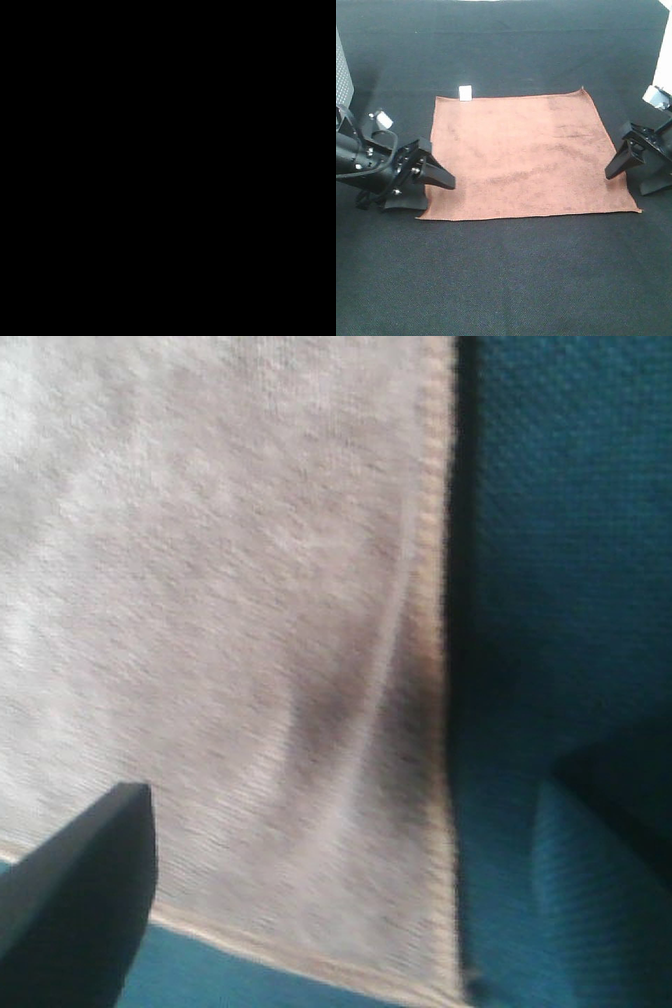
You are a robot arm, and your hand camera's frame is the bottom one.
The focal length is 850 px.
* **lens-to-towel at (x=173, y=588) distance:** 7.4 inches
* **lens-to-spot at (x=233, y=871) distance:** 7.9 inches
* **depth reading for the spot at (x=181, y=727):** 7.8 inches
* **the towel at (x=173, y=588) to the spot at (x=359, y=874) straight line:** 2.9 inches
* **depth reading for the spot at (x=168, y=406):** 6.9 inches
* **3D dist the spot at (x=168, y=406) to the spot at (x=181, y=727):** 2.8 inches
